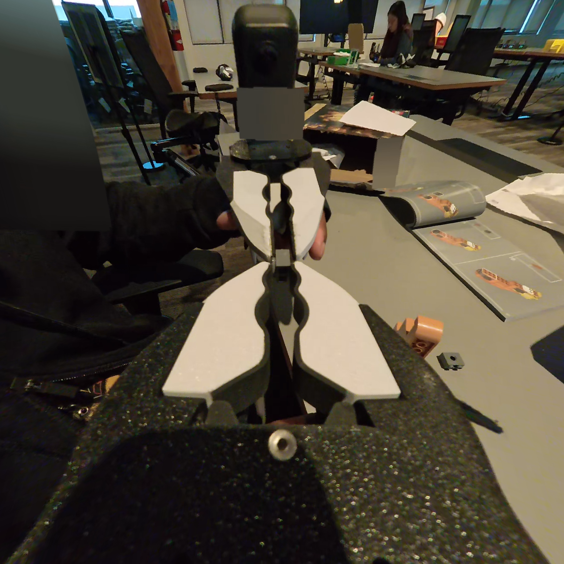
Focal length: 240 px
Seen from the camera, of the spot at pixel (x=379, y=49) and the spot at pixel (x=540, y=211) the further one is the spot at pixel (x=379, y=49).
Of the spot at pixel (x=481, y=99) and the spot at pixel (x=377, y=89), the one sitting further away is the spot at pixel (x=481, y=99).
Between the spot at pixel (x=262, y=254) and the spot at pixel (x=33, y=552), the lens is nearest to the spot at pixel (x=33, y=552).
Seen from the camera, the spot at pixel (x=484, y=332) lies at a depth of 26.2 centimetres.
